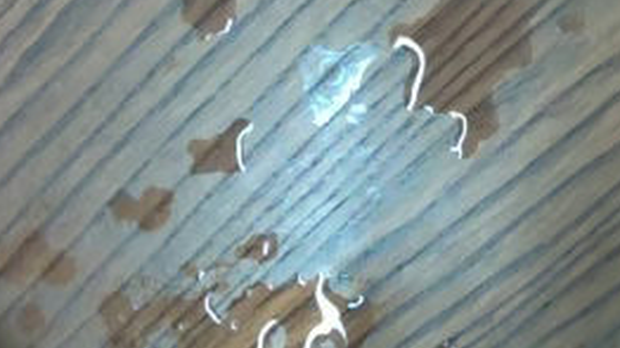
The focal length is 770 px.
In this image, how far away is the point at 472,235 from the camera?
22.2cm

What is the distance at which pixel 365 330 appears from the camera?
228mm

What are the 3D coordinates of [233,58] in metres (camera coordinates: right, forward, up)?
(-0.023, 0.240, 0.035)

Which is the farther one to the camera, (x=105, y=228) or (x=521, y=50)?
(x=105, y=228)

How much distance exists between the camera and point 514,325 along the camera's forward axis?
219mm

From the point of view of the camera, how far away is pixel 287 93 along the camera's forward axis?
0.236m

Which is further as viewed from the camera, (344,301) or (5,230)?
(5,230)

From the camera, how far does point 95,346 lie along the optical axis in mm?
246

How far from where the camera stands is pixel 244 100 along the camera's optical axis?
23.9 cm

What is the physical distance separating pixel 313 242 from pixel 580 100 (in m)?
0.089

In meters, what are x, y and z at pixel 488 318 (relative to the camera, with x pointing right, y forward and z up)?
(0.053, 0.221, -0.042)

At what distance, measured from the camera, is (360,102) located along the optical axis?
0.758ft

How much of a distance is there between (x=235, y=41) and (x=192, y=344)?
9.4 cm

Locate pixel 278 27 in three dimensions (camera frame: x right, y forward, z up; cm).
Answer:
(-0.9, 23.7, 4.4)

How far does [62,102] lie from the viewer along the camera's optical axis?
0.251 meters

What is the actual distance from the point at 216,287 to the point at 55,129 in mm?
71

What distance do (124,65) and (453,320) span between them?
12.8cm

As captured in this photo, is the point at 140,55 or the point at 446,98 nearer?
the point at 446,98

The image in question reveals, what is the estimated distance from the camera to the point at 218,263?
0.239m

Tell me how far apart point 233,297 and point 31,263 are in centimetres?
6.6

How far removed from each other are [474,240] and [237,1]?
0.102 m
